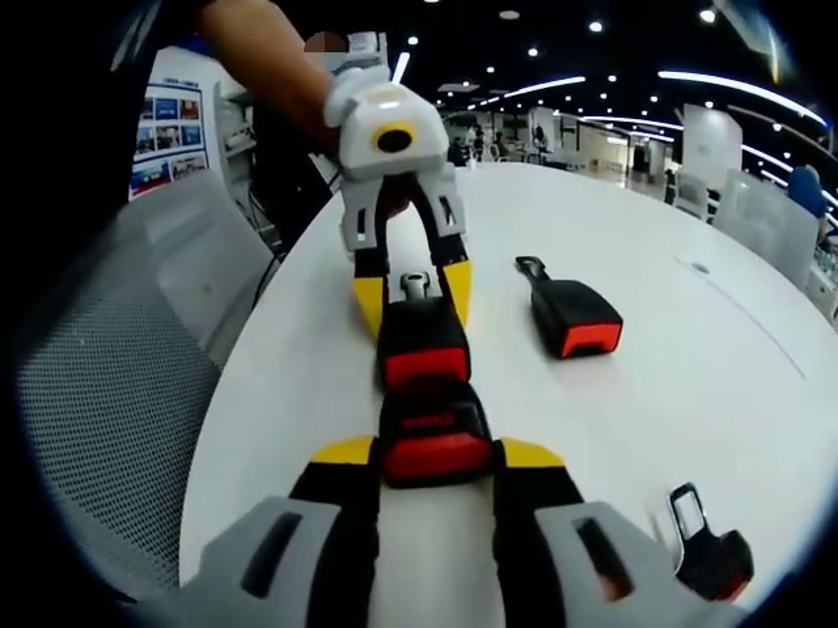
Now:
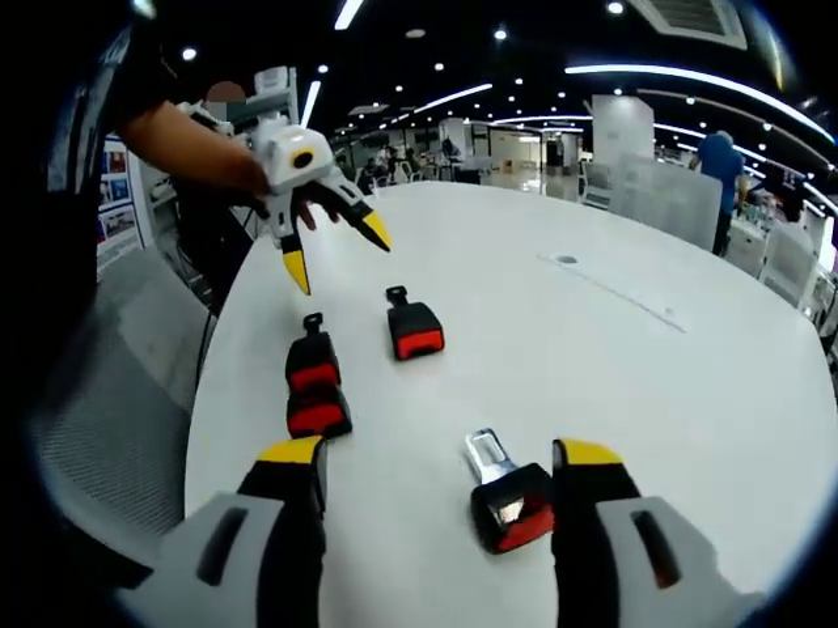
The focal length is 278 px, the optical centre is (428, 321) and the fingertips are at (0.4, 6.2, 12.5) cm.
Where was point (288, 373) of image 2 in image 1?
[383, 352]
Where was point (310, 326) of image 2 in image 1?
[412, 288]
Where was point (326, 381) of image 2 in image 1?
[452, 374]
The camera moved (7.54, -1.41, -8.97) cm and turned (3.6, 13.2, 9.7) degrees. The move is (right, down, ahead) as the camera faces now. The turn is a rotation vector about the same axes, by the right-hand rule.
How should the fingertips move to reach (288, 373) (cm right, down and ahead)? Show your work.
Same point in image 1: (383, 352)
Lens distortion: too large to triangulate
Depth by eye ≈ 22.1 cm
Right of the camera ≈ -12.4 cm
Down from the camera ≈ 4.6 cm
From the fingertips = (right, down, depth) − fingertips = (-12.4, 4.6, 22.1) − (0.4, 6.2, 12.5) = (-12.8, -1.6, 9.6) cm
Between the fingers? no
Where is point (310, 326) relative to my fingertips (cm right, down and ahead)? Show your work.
Same point in image 1: (412, 288)
Lens distortion: too large to triangulate
Depth by eye ≈ 32.8 cm
Right of the camera ≈ -14.8 cm
Down from the camera ≈ 0.6 cm
From the fingertips = (right, down, depth) − fingertips = (-14.8, 0.6, 32.8) − (0.4, 6.2, 12.5) = (-15.2, -5.6, 20.3) cm
Between the fingers? no
